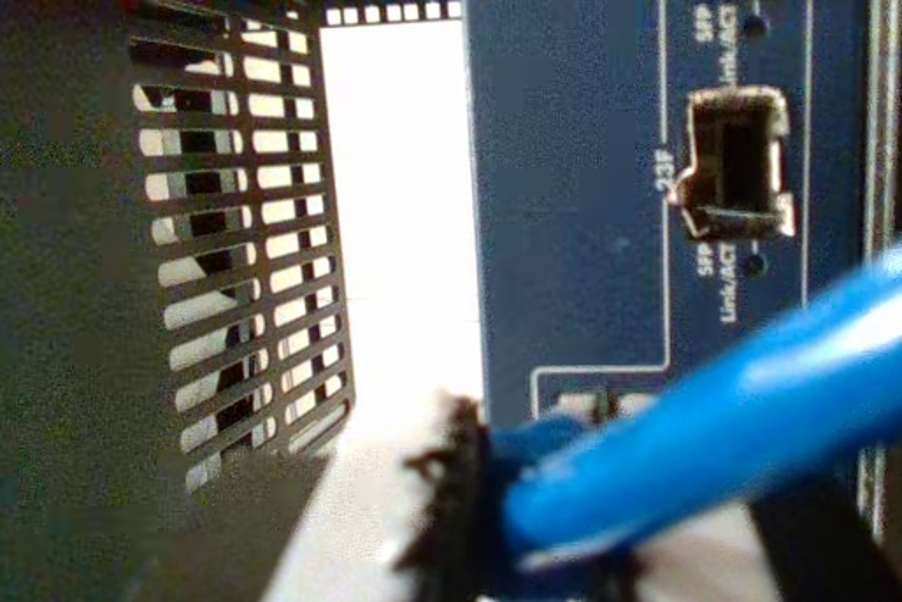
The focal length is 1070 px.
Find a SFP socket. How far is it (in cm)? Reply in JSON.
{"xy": [736, 167], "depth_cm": 11.7}
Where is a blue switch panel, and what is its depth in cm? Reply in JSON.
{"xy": [569, 230], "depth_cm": 12.1}
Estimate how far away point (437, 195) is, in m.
0.501
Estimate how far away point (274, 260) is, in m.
0.437
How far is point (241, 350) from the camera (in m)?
0.402
